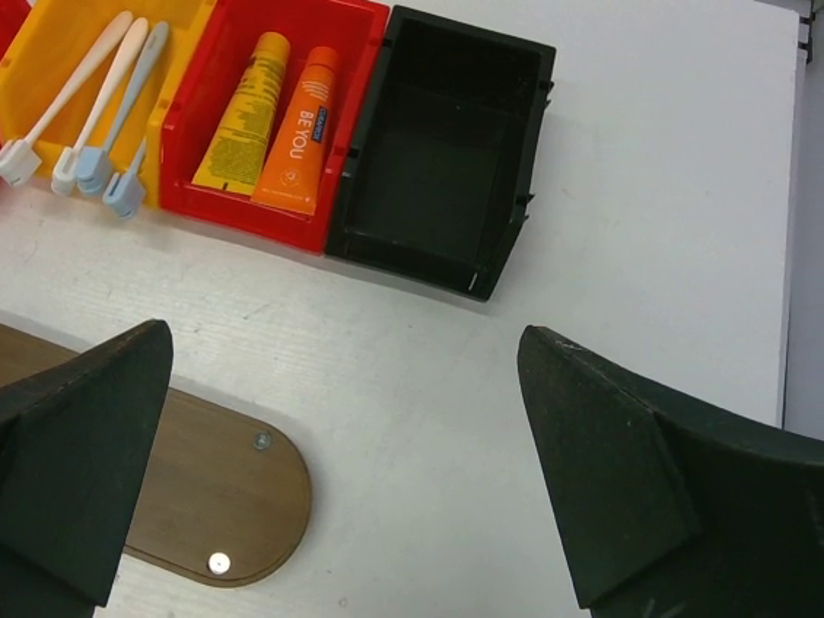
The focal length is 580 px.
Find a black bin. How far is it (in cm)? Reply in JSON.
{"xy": [433, 194], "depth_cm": 44.8}
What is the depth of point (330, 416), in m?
0.40
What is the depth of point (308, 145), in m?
0.41
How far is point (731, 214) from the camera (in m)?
0.46
